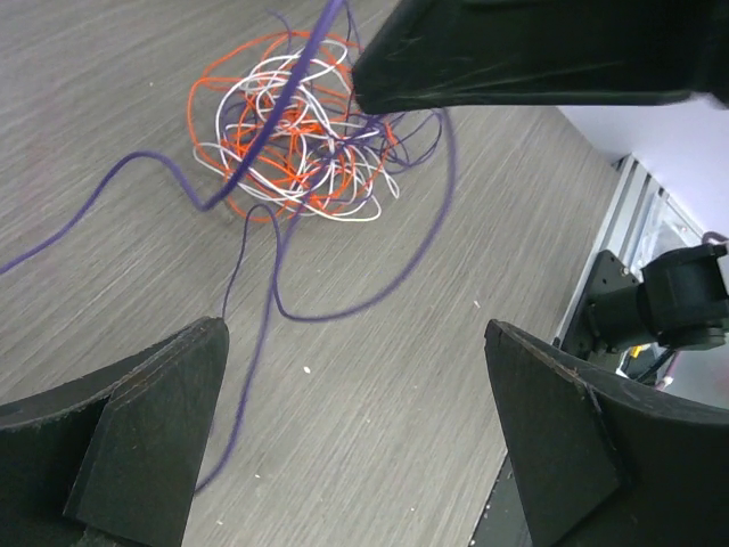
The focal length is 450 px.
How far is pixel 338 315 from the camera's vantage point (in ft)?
1.201

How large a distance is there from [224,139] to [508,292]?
0.307 meters

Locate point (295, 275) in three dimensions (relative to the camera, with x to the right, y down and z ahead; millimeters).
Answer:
(-56, -1, 360)

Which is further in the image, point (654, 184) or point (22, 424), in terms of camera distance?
point (654, 184)

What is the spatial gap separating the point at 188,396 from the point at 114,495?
36 millimetres

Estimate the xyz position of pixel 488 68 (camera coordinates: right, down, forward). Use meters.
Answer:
(0.030, -0.051, 0.110)

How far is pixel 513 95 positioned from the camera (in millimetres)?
111

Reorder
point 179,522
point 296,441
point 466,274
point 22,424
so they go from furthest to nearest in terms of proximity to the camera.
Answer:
point 466,274 > point 296,441 > point 179,522 > point 22,424

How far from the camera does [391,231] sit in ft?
1.370

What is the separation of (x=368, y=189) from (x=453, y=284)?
0.121m

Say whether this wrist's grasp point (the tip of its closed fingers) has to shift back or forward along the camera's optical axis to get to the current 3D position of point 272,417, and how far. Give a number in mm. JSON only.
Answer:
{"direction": "forward", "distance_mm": 168}

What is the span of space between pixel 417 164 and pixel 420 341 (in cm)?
18.5

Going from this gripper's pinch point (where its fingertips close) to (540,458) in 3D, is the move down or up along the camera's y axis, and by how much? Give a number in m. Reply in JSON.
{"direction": "down", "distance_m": 0.025}

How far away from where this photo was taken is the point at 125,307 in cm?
29.8

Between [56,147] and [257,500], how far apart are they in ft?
0.919

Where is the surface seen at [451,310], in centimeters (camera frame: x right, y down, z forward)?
(8.1, 3.2, 42.0)

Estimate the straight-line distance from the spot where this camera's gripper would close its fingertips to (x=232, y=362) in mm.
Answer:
196

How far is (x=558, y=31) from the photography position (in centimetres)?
10.3

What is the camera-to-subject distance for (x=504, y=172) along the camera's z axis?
0.518 m

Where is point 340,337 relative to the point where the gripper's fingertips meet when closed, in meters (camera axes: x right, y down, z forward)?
(-0.017, 0.031, 0.211)

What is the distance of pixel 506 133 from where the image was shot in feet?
1.787

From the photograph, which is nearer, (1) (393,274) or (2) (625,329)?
(1) (393,274)

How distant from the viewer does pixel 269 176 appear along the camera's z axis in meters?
0.378

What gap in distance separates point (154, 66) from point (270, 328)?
0.236 metres

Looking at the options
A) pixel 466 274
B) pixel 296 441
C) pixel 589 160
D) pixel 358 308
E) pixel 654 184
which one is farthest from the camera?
pixel 654 184

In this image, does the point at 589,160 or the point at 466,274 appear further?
the point at 589,160

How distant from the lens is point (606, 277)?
1.716 ft
